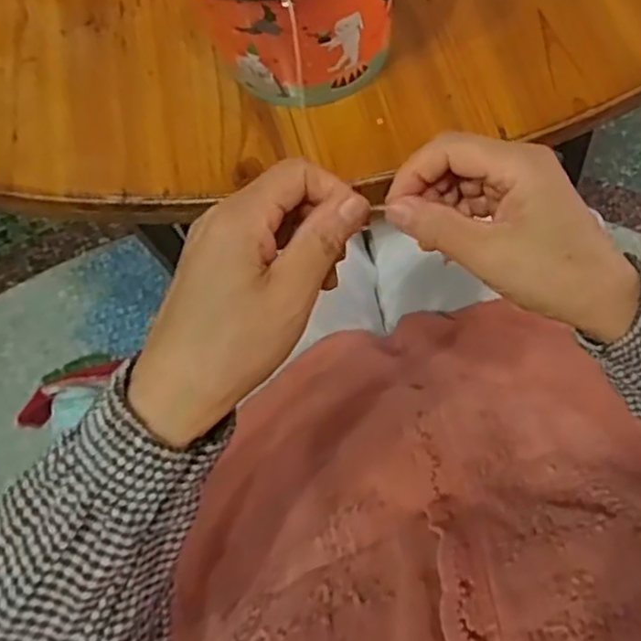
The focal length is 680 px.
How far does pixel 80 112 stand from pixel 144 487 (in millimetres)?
340

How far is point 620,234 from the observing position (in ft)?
3.919

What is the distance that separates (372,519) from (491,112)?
0.920ft

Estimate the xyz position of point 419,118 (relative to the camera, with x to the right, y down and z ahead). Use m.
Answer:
(0.072, -0.149, 0.483)

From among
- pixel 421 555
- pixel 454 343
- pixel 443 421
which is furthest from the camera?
pixel 454 343

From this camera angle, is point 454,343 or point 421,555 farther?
point 454,343

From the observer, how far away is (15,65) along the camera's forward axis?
0.556m

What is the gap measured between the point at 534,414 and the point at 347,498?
12.5 cm

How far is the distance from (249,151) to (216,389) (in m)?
0.252

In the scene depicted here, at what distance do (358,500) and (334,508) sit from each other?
0.047ft

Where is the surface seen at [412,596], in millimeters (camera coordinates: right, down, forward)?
(42, 108, 315)

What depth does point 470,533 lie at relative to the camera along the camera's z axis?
340mm

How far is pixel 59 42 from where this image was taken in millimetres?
558

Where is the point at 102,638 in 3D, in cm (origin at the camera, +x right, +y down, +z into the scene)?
(-7.4, 11.0, 31.3)

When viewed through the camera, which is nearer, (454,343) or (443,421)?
(443,421)

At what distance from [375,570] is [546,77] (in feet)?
1.140

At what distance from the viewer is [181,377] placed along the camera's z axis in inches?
11.38

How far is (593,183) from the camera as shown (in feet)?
4.057

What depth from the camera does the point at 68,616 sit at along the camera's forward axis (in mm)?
304

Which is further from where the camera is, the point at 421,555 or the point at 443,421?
the point at 443,421

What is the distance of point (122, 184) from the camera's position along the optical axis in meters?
0.499

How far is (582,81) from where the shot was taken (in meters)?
0.471

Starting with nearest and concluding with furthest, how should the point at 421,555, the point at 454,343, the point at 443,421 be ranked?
the point at 421,555 < the point at 443,421 < the point at 454,343
